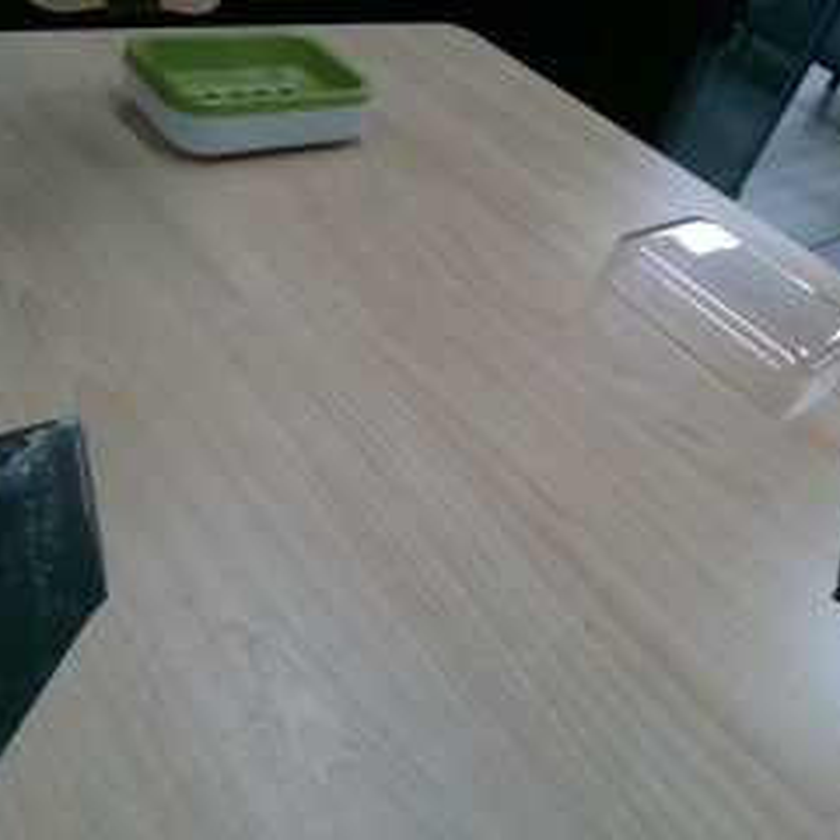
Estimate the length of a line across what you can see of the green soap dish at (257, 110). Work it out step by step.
Actual span: about 13.8 cm
Edges: (127, 94), (369, 94)
Apparent span = 369 - 127 = 242 px
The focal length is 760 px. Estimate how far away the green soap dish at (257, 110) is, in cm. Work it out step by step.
Distance from the camera = focal length * actual span / apparent span = 760 * 13.8 / 242 = 43.3 cm
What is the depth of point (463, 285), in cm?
40.1
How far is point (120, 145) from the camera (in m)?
0.424
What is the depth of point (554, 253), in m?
0.447
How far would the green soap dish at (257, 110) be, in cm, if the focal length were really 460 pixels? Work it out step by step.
Distance from the camera = focal length * actual span / apparent span = 460 * 13.8 / 242 = 26.2 cm
